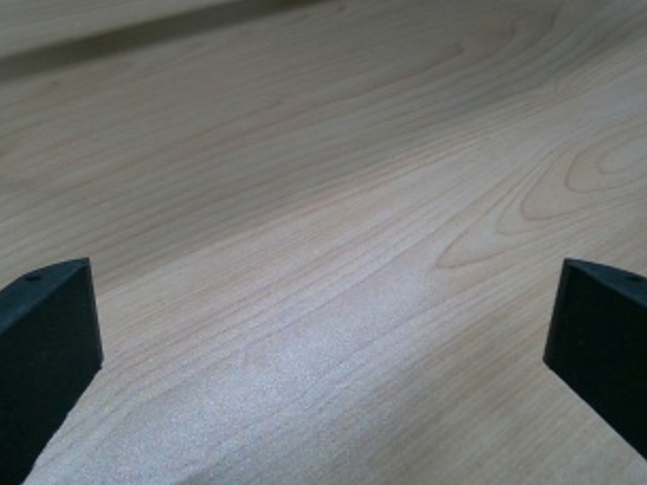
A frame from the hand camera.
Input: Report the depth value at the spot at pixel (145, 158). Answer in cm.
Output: 16.7 cm
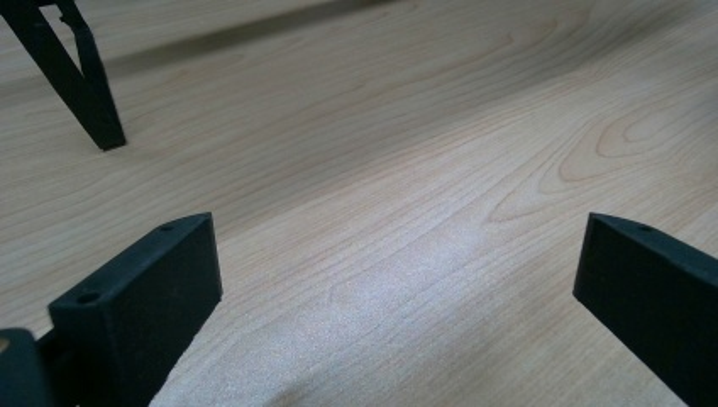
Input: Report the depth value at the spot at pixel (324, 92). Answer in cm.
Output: 19.4 cm
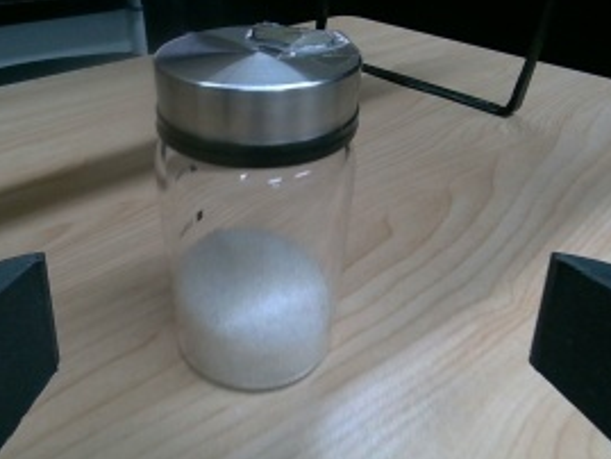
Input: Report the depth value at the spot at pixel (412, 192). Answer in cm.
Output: 34.2 cm
